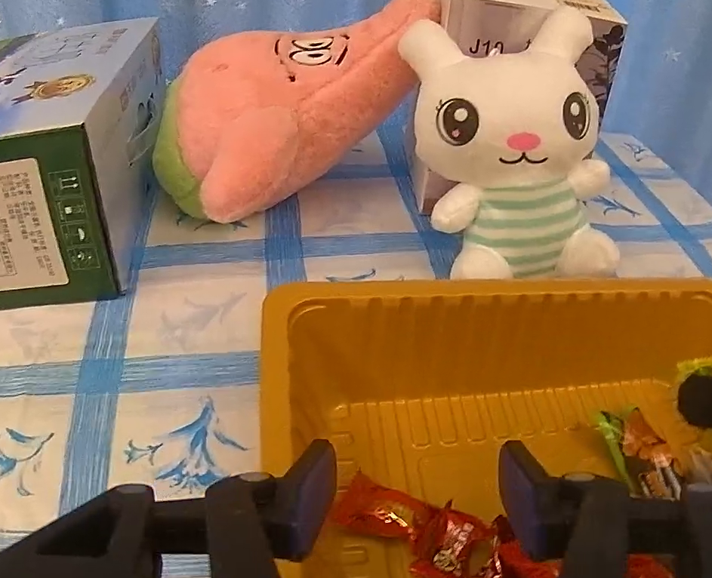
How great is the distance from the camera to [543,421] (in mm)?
300

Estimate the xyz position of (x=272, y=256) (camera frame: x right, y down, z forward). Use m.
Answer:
(-0.061, -0.023, 0.406)

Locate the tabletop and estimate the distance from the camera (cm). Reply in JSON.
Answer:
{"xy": [20, 413], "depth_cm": 28.7}

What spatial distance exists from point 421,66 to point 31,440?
1.087ft

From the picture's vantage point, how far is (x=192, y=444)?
28.5cm

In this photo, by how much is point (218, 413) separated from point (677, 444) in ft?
0.881

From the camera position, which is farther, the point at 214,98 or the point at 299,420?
the point at 214,98

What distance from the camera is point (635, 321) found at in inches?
11.67

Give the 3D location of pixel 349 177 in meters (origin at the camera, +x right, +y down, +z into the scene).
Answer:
(-0.007, -0.099, 0.495)

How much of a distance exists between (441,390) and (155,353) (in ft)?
0.568

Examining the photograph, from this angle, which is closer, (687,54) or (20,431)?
(20,431)

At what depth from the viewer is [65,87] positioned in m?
0.330

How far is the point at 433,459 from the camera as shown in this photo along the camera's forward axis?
282 mm

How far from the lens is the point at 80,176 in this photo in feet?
0.992

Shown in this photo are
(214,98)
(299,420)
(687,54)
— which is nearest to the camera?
(299,420)

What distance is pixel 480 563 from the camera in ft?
0.728

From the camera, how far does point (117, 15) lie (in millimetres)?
593

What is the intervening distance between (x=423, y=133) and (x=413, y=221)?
0.354ft
